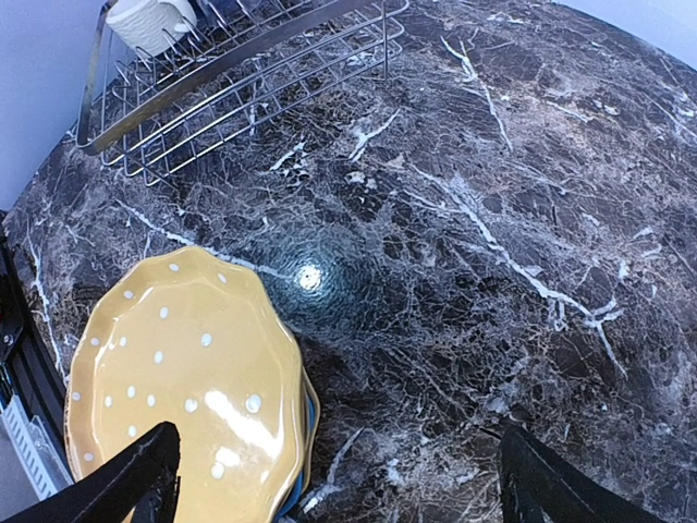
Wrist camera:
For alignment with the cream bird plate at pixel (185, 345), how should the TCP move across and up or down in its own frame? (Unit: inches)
left: 3.7 in, down: 2.0 in
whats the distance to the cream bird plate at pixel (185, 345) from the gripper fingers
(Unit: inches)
5.9 in
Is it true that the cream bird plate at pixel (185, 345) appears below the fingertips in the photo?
no
